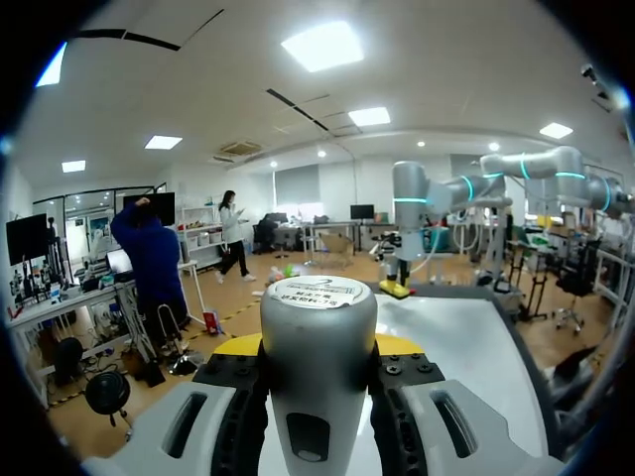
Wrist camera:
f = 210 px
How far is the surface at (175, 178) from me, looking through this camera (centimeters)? 374cm
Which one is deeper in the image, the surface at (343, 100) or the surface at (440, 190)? the surface at (343, 100)
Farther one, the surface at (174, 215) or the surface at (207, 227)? the surface at (207, 227)
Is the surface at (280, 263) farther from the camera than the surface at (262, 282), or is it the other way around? the surface at (280, 263)
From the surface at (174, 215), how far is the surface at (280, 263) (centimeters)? 292cm
